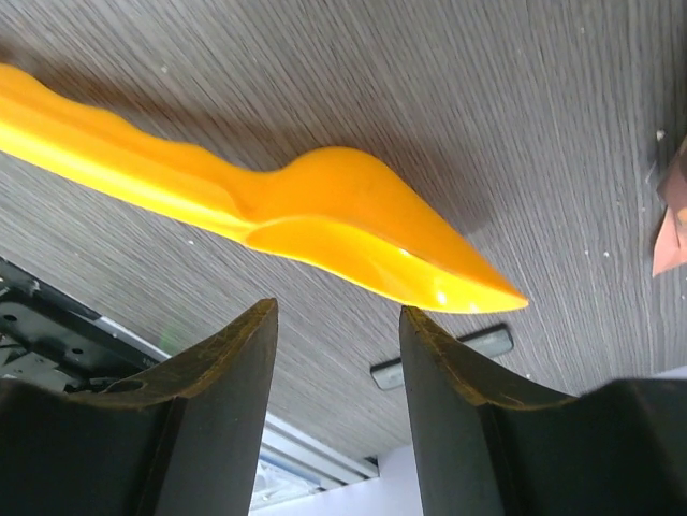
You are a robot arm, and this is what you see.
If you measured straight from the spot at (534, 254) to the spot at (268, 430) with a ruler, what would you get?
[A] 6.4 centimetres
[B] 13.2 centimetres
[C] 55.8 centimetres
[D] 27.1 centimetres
D
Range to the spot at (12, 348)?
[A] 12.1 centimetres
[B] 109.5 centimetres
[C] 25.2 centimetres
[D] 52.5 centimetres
C
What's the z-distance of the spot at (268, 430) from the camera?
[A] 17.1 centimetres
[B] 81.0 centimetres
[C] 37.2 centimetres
C
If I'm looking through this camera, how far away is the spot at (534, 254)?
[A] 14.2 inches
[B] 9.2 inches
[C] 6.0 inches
B
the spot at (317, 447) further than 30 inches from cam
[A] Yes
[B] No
B
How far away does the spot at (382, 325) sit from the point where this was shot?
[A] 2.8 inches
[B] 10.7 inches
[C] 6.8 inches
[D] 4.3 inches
B
